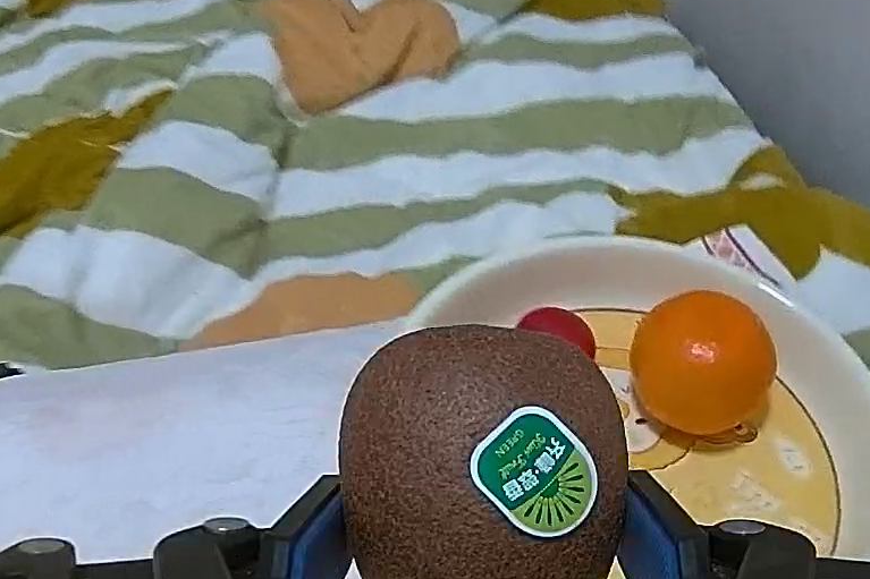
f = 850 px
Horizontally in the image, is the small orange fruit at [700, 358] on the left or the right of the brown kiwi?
right
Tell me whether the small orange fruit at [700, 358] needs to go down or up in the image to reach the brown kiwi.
down
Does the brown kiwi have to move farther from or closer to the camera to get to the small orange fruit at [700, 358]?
farther
